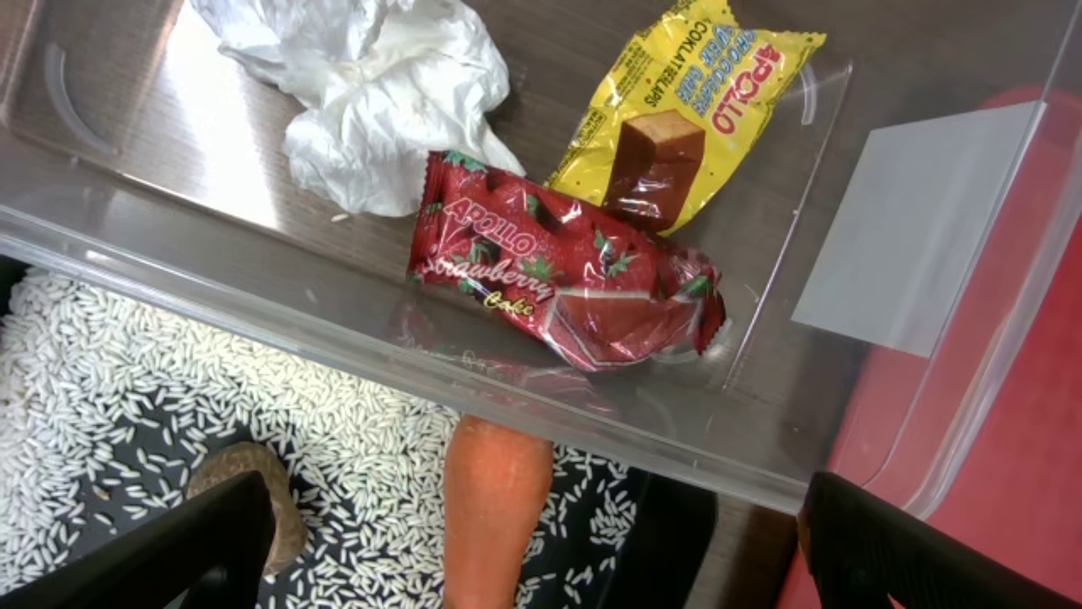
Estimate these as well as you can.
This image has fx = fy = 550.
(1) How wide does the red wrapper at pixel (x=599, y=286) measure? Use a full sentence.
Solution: A grasp on the red wrapper at pixel (x=599, y=286) requires a jaw opening of about 4.9 centimeters.
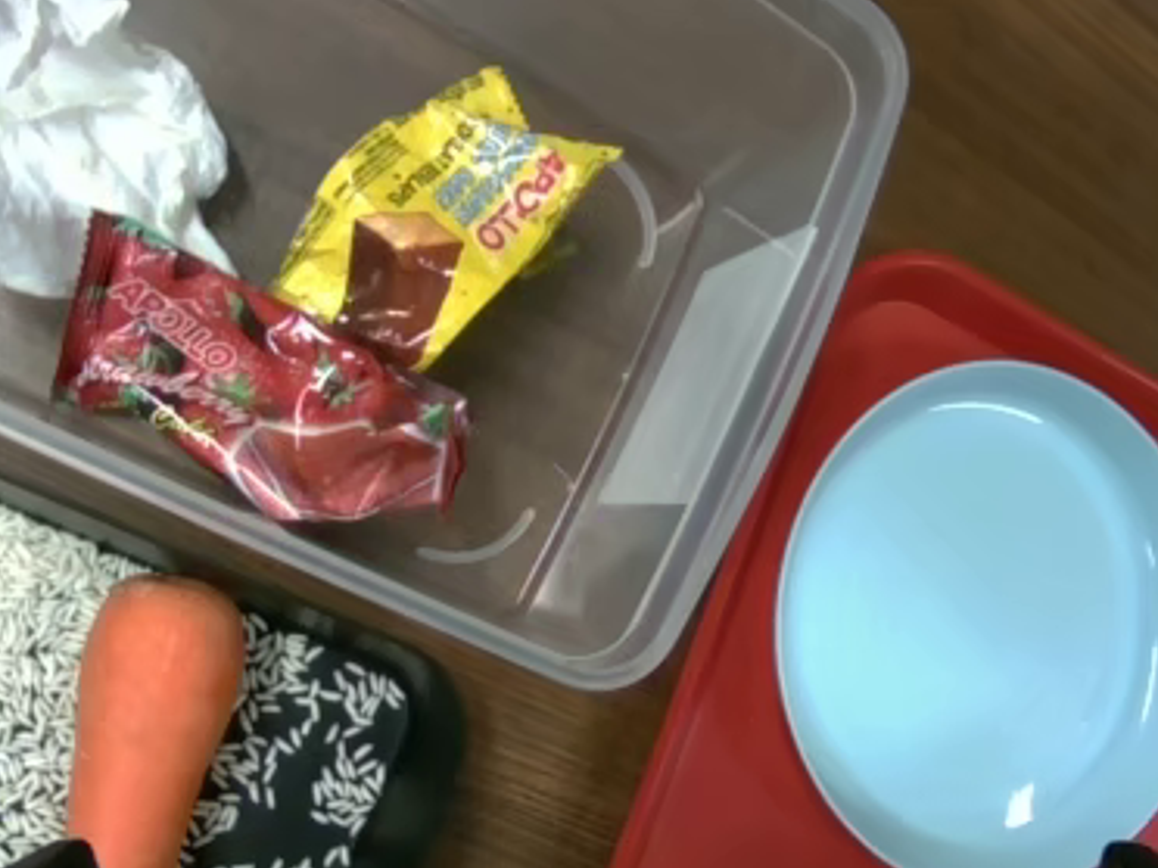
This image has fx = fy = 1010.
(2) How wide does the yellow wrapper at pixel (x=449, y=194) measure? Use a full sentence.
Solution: A grasp on the yellow wrapper at pixel (x=449, y=194) requires a jaw opening of about 5.4 centimeters.
